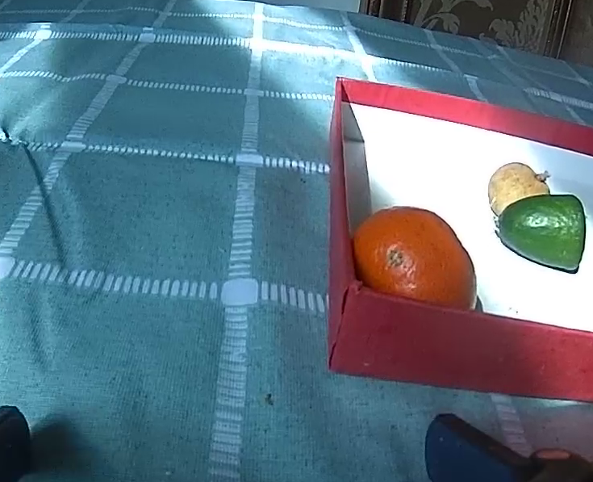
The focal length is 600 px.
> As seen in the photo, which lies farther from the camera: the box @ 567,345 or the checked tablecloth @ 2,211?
the checked tablecloth
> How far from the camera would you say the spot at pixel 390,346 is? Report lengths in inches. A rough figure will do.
7 in
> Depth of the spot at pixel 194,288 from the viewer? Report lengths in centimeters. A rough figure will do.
21 cm
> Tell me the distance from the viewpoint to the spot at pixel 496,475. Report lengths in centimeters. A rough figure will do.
11 cm
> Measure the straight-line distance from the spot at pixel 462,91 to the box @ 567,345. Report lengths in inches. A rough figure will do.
13 in
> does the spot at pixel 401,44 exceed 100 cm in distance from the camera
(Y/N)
N
